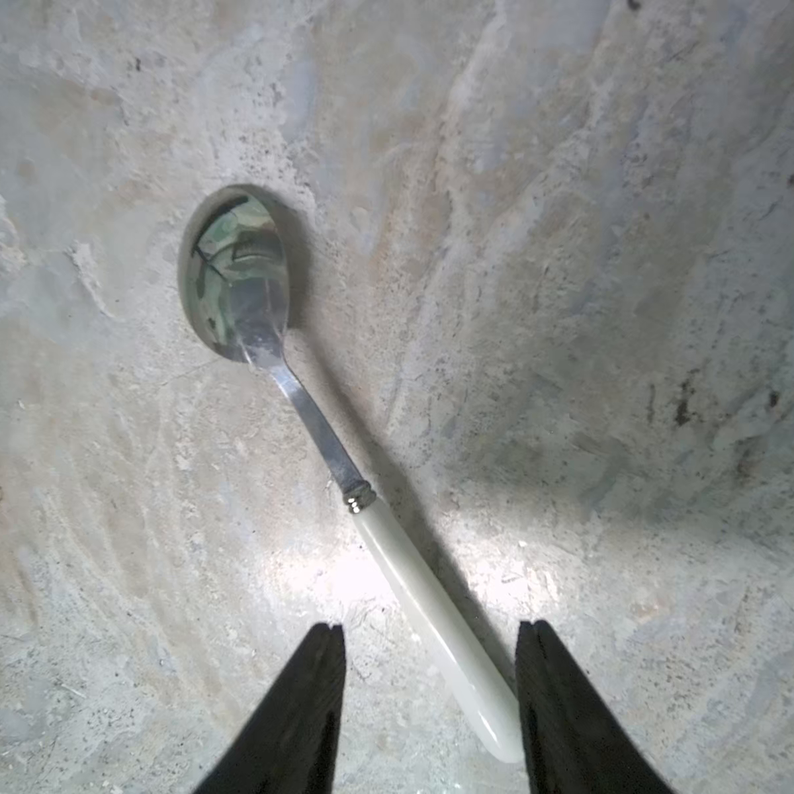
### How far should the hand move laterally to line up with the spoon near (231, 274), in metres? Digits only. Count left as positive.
0.053

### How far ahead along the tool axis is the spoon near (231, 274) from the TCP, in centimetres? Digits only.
6.2

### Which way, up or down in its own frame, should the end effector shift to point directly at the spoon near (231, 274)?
up

